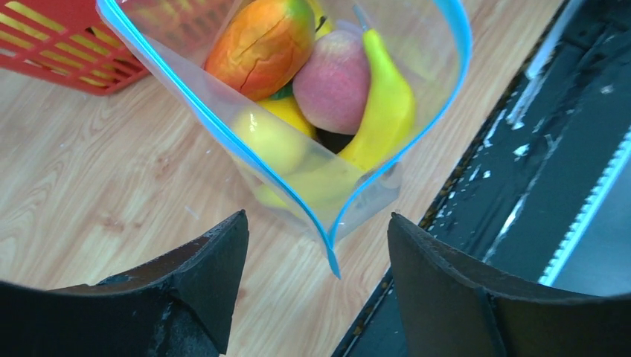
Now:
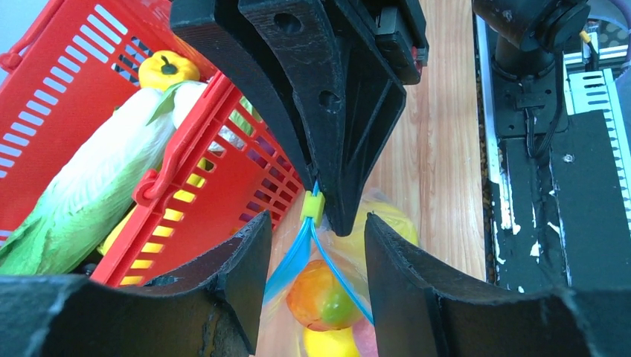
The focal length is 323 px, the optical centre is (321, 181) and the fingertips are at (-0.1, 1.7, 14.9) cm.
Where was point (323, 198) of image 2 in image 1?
out of view
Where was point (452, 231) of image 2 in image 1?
[462, 99]
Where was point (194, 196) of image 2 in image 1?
out of view
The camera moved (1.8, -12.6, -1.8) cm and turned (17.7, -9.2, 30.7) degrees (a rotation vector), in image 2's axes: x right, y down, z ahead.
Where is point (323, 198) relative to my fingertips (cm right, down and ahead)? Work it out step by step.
Same point in image 1: out of view, so can't triangulate
Depth by eye ≈ 14.6 cm
Right of the camera = (x - centre x) · depth / focal length = (323 - 321) · 14.6 / 323 = 0.1 cm
Down from the camera = (y - centre y) · depth / focal length = (198 - 181) · 14.6 / 323 = 0.8 cm
From the fingertips = (right, down, depth) - fingertips = (0.1, 0.8, 14.6) - (-0.1, 1.7, 14.9) = (0.2, -0.9, -0.3) cm
Would the fingertips close on that exact spot? maybe
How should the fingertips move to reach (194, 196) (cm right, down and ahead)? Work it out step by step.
Same point in image 1: out of view, so can't triangulate
Depth by eye ≈ 27.0 cm
Right of the camera = (x - centre x) · depth / focal length = (194 - 321) · 27.0 / 323 = -10.6 cm
Down from the camera = (y - centre y) · depth / focal length = (196 - 181) · 27.0 / 323 = 1.3 cm
From the fingertips = (right, down, depth) - fingertips = (-10.6, 1.3, 27.0) - (-0.1, 1.7, 14.9) = (-10.5, -0.4, 12.1) cm
Would the fingertips close on that exact spot? no
